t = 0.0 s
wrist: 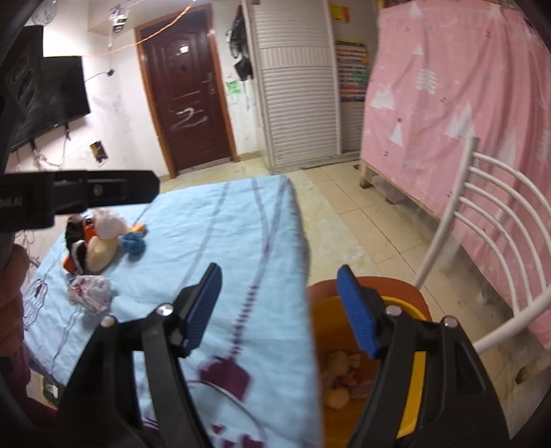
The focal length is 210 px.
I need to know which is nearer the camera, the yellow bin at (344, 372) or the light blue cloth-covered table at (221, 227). The light blue cloth-covered table, I think.
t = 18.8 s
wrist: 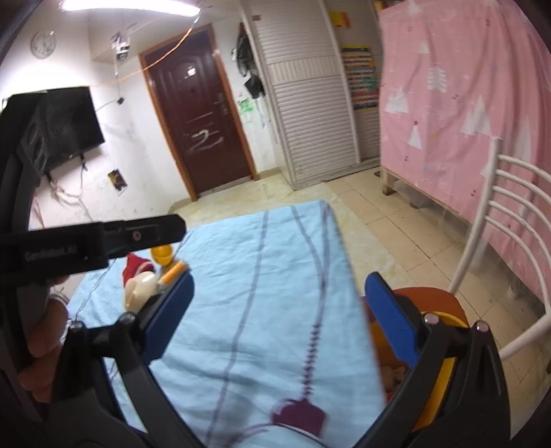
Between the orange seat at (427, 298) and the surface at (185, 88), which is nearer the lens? It's the orange seat at (427, 298).
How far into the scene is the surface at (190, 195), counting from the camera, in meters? It's about 2.479 metres away.
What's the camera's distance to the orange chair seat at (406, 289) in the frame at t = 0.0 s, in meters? Around 0.496 metres.
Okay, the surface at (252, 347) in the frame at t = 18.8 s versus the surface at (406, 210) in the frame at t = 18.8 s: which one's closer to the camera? Going with the surface at (252, 347) in the frame at t = 18.8 s.
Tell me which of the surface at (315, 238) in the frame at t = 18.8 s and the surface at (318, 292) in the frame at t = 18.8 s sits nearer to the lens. Pretty sure it's the surface at (318, 292) in the frame at t = 18.8 s.
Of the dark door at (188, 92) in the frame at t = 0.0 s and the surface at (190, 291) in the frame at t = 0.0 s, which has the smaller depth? Pretty sure it's the surface at (190, 291) in the frame at t = 0.0 s.
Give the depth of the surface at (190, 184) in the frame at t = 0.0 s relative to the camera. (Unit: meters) That's 2.184 metres.
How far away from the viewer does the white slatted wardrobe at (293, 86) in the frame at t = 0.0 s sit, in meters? About 1.622 metres.
